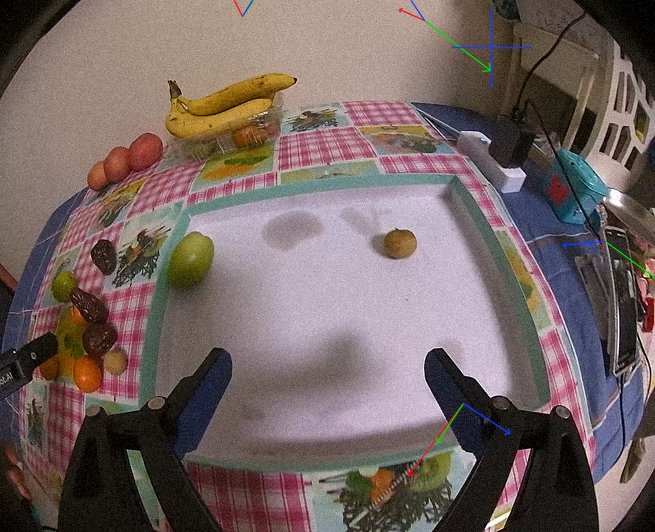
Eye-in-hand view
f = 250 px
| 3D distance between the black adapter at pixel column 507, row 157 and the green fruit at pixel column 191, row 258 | 0.36m |
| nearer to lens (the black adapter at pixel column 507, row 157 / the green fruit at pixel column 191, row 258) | the green fruit |
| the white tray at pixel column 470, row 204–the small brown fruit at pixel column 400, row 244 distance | 0.09m |
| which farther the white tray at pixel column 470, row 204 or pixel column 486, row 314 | the white tray at pixel column 470, row 204 |
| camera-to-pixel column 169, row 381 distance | 0.16m |
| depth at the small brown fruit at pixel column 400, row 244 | 0.19m |
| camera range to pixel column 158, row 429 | 0.05m |
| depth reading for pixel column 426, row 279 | 0.19m |
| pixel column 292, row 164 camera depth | 0.28m |
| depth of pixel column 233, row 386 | 0.16m |
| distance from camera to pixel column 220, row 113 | 0.29m |
